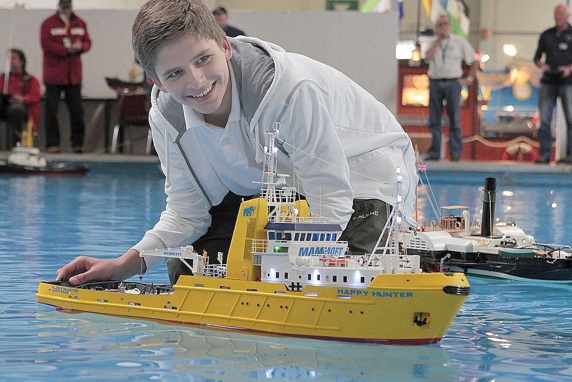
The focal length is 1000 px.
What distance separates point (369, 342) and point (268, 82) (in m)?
1.20

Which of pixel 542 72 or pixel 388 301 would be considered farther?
pixel 542 72

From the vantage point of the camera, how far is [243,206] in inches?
172

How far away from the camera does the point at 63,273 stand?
5026 millimetres

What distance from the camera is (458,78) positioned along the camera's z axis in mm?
17031

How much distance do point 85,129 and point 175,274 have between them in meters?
15.4

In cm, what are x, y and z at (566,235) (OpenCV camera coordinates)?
(257, 41, 926)

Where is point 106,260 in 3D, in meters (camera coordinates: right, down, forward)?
(-0.89, 0.34, 4.93)

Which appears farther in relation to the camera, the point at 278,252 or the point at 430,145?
the point at 430,145

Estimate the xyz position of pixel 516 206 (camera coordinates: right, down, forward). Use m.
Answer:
(2.75, 0.19, 12.04)

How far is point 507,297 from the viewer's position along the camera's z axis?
19.9 ft

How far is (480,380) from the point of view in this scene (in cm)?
382

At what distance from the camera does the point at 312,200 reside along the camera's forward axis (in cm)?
429

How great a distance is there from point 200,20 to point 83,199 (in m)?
8.42

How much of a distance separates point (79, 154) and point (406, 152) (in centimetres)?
1371

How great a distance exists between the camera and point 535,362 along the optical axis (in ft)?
13.7

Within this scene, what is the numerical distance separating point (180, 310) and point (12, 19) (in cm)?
1630

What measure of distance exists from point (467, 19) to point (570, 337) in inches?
922

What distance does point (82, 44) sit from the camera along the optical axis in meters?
17.6

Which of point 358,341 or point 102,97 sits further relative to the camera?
point 102,97

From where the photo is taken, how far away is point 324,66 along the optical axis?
4.68 meters
